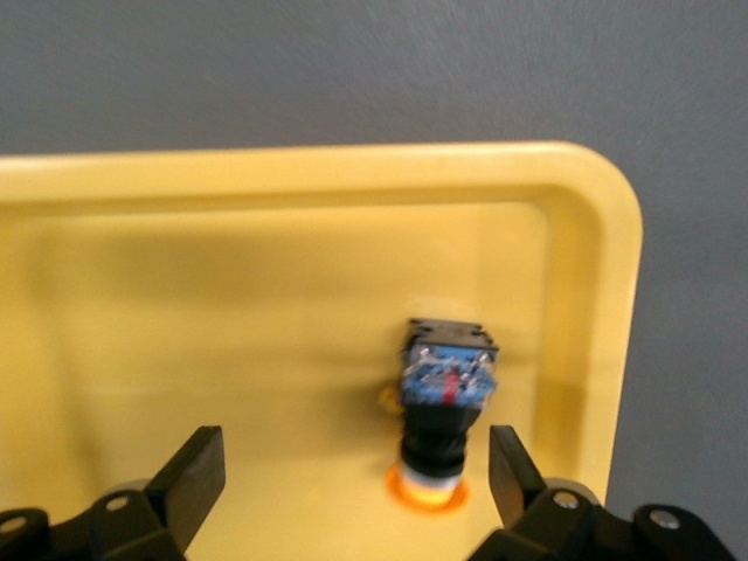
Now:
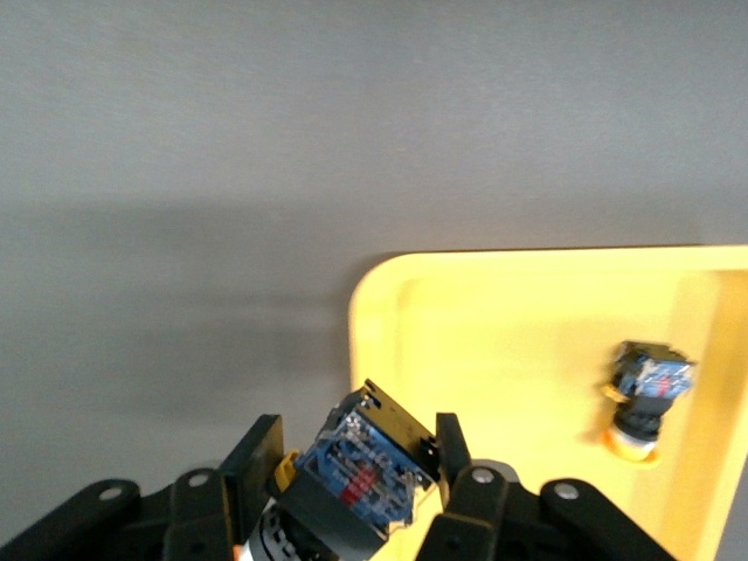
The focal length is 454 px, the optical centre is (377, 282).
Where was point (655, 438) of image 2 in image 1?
[458, 471]
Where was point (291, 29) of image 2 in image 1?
out of view
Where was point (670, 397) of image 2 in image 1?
[463, 404]
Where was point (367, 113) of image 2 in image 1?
out of view
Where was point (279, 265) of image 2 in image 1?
out of view
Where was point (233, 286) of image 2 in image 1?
out of view
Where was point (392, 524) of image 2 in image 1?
moved
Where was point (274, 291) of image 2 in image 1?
out of view
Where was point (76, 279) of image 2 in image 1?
out of view
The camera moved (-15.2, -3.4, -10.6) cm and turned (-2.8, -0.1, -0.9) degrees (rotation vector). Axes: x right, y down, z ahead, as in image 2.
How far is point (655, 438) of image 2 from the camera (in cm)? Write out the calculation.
Same point in image 1: (458, 471)
Lens distortion: small
Without the rotation = (458, 471) rotated by (2.8, 0.1, 0.9) degrees = (455, 447)
Shift in x = 455 − 655 = -200 px
Pixels from centre = 455 − 377 = 78 px
Depth = (focal length × move right − pixels from centre × move ahead) / shift = (454 × (-15.2) − 78 × (-10.6)) / (-200) = (-6900.8 − (-826.8)) / (-200) = -6074 / (-200) = 30.4 cm
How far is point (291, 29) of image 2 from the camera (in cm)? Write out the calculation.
Same point in image 1: out of view, so can't triangulate
Depth by eye ≈ 24.1 cm
